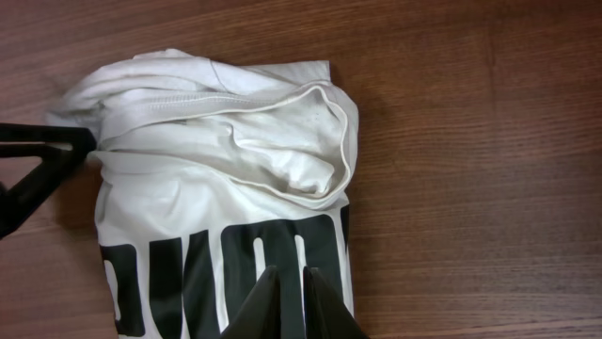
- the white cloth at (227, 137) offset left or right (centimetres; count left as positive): 5
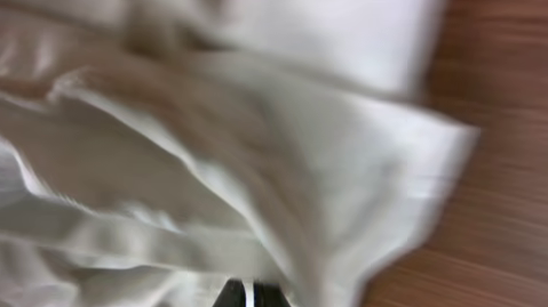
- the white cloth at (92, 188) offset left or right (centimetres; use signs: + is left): 6
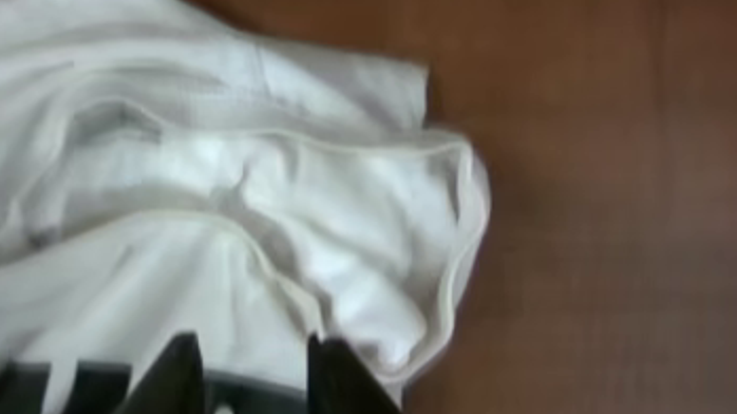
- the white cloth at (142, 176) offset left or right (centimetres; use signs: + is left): 4
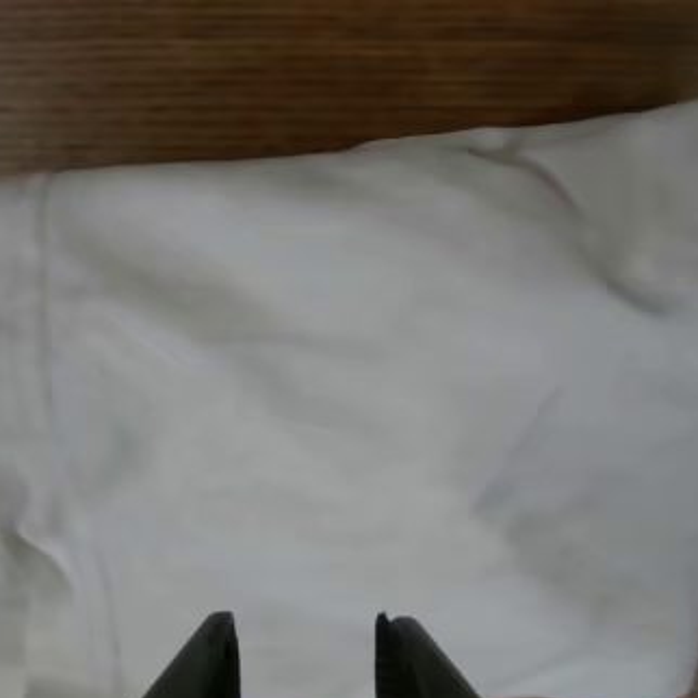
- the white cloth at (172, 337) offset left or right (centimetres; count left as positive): 4
